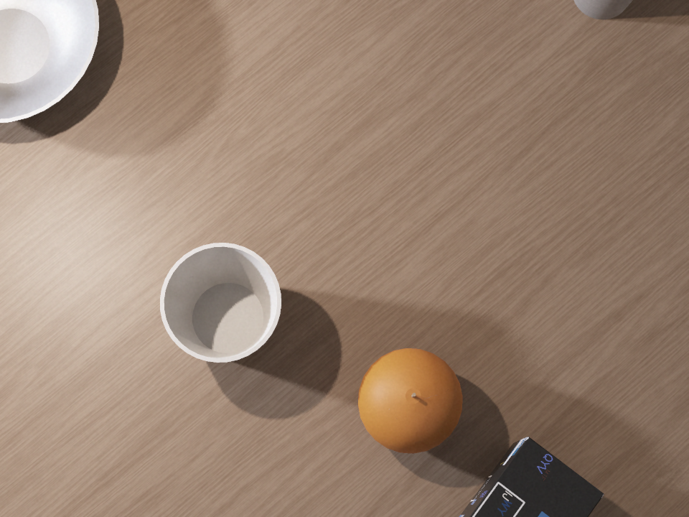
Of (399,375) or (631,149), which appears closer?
(399,375)

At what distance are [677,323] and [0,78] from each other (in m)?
0.563

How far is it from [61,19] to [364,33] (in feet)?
0.794

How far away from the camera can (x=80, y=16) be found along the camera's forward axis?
104.4 centimetres

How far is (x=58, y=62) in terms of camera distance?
105.2 cm

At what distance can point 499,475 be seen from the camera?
922mm

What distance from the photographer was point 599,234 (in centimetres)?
103.6

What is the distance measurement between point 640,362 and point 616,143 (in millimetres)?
175

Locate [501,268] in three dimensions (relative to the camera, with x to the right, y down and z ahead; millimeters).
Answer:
(122, 8, 1030)

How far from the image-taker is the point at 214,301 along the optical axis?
1017 mm

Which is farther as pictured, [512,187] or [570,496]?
[512,187]

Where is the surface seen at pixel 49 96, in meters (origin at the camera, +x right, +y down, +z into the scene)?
(-0.229, -0.126, 1.031)

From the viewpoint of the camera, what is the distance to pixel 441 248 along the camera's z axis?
103.2 centimetres

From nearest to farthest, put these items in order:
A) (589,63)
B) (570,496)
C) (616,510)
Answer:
(570,496)
(616,510)
(589,63)

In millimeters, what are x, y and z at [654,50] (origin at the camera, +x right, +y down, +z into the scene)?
(249, -167, 1067)

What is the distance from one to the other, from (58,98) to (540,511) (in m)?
0.467

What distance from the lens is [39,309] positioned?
3.340 feet

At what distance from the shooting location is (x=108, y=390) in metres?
1.006

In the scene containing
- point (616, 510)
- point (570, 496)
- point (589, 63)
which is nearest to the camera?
point (570, 496)

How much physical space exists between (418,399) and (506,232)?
0.171 m

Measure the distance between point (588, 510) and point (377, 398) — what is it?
166 millimetres

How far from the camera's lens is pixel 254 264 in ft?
3.159
